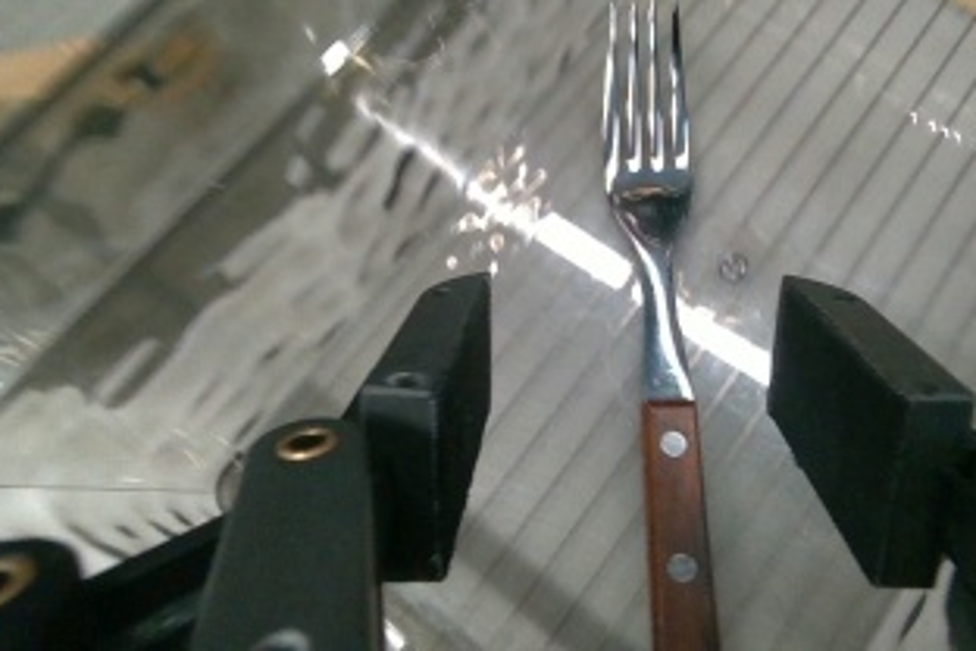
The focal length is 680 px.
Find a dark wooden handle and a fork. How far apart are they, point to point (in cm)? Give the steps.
Dark wooden handle: at (674, 471), depth ~ 15.4 cm
Fork: at (645, 126), depth ~ 19.5 cm
Offset across the image ~ 8.7 cm
Depth offset = 19.5 - 15.4 = 4.1 cm
Straight-line distance = sqrt(offset across the image**2 + depth offset**2) = sqrt(8.7**2 + 4.1**2) = 9.6 cm
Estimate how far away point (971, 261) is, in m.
0.180
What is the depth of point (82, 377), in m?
0.109
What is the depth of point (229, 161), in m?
0.164
